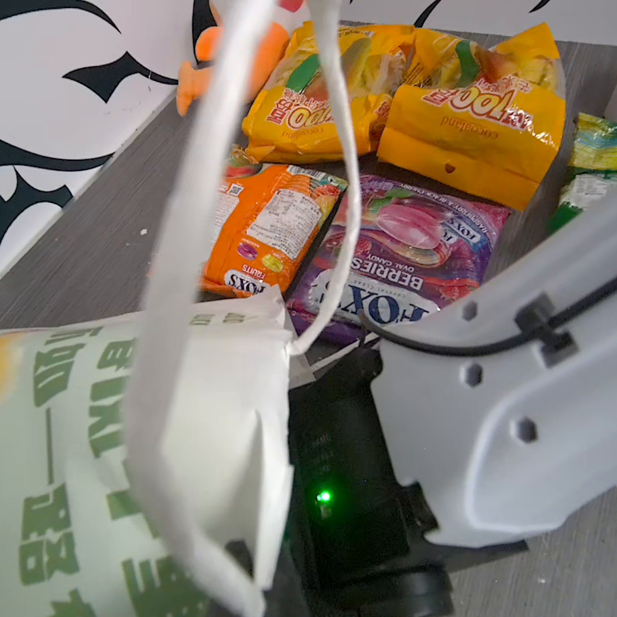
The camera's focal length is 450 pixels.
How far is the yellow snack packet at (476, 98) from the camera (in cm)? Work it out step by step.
Real span ≈ 13.9 cm
Endpoints: (406, 76), (564, 127)
Span in pixels = √((564 − 406)² + (127 − 76)²) = 166 px
Depth = focal length × real span ÷ span in pixels = 450 × 13.9 ÷ 166 = 37.7 cm
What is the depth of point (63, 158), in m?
0.509
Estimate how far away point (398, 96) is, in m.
0.375
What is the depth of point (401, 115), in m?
0.377
